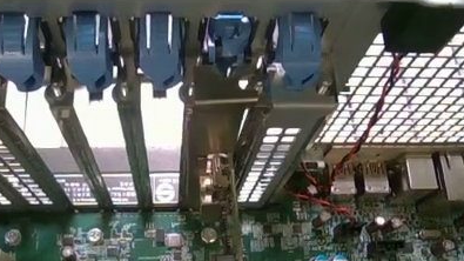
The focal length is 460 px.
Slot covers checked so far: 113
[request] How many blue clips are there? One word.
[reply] Five
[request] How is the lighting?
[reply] Bright light comes through the openings in the case, leaving some of the metal parts in shadow.
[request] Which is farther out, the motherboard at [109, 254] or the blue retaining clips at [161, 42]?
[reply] The motherboard.
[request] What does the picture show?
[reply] The inside of a computer case, with blue clips along the expansion slots, a green circuit board and a perforated metal panel.
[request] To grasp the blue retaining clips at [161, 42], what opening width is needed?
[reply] 12 millimeters.
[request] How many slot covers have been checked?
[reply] 113 slot covers
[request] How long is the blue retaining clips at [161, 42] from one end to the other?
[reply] 24 millimeters.
